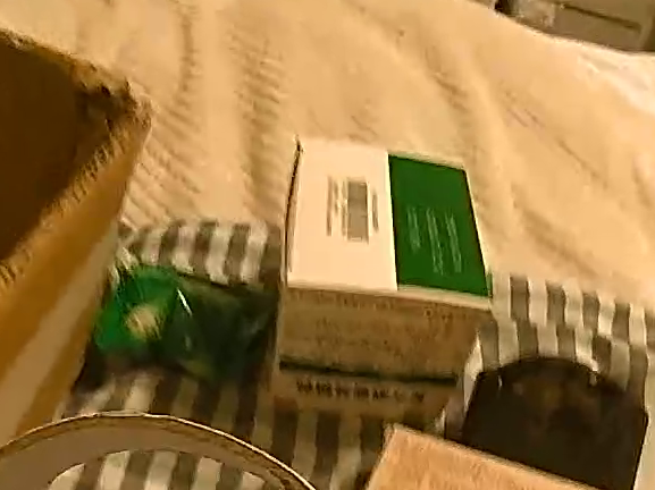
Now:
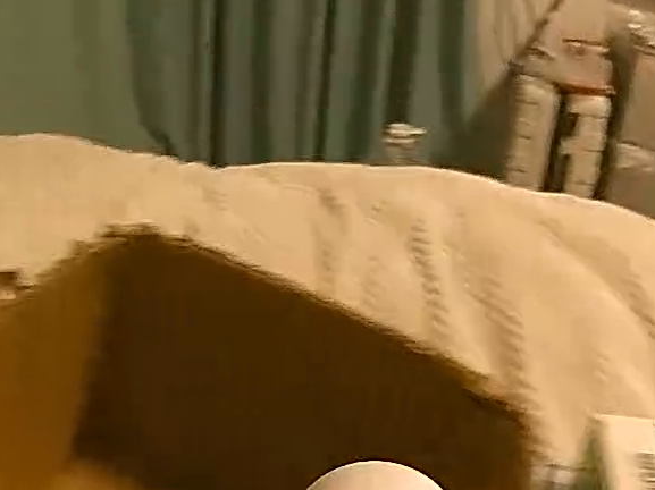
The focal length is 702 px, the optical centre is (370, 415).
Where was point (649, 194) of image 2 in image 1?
hidden
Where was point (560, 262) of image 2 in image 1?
[351, 31]
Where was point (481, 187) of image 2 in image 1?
out of view
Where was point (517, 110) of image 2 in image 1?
out of view
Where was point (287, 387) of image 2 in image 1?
out of view
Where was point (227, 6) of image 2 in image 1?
out of view
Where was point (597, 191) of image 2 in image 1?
hidden
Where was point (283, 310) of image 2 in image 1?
out of view
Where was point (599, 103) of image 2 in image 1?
out of view
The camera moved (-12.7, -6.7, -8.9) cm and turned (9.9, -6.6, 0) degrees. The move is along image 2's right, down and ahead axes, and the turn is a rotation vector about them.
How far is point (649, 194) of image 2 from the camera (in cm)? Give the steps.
Match in image 1: hidden, so can't triangulate
Estimated depth ~ 194.5 cm
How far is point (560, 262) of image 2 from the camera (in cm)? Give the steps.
Match in image 1: (351, 31)
Lens distortion: too large to triangulate
Estimated depth ~ 59.9 cm
